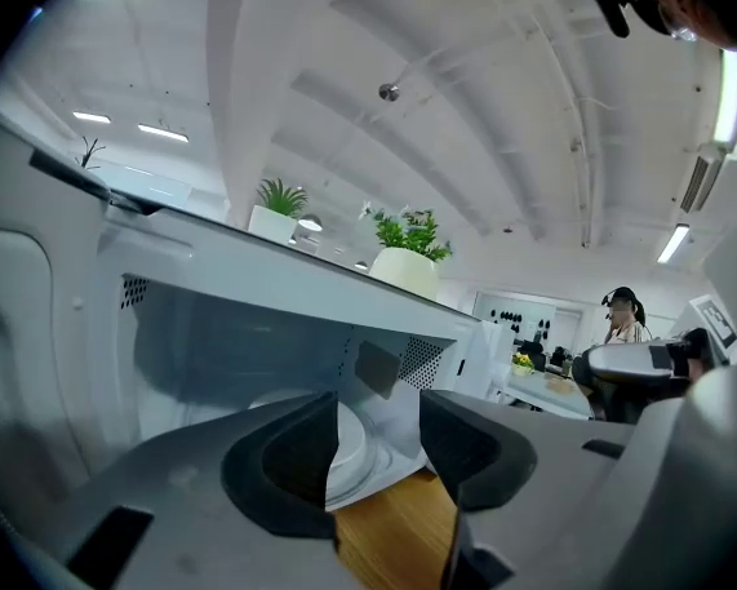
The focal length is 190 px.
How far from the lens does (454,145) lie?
2.50 metres

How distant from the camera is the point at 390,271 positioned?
0.30 metres

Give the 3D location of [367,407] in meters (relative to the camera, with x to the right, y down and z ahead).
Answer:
(-0.003, 0.192, 0.305)

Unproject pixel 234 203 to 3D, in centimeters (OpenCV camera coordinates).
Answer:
(-275.4, -187.7, 338.0)

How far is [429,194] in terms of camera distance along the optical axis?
12.730 ft

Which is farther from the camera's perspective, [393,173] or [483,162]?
[393,173]

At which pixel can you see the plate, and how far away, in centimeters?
[355,465], 19.9 centimeters

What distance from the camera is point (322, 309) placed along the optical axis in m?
0.11

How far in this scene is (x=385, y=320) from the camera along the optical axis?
0.14 m

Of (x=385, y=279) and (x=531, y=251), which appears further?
(x=531, y=251)

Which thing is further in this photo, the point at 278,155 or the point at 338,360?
the point at 278,155

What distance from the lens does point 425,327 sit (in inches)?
6.76

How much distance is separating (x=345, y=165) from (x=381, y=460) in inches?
175.77

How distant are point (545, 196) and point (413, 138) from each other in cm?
261.3

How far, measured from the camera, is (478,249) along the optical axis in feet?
16.53

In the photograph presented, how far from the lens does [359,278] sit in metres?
0.12

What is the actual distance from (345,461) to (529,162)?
12.735 feet

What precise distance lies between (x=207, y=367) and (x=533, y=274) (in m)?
5.96
